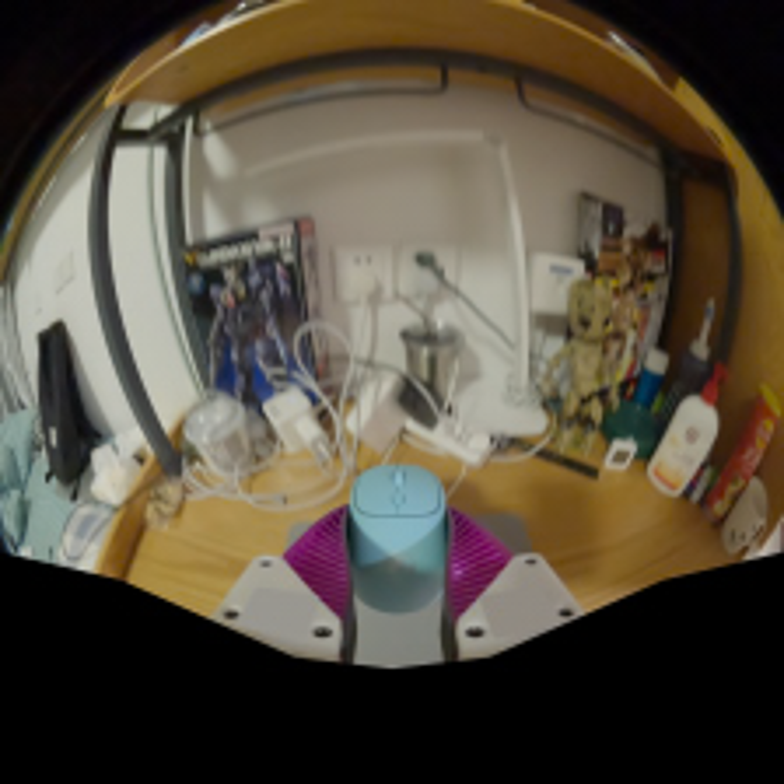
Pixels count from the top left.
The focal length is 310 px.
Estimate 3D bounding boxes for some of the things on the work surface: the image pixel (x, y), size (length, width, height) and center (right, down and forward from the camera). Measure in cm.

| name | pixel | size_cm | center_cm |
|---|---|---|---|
| white power strip | [453, 439] | [11.4, 3.7, 4.1] | [7.5, 6.7, 40.0] |

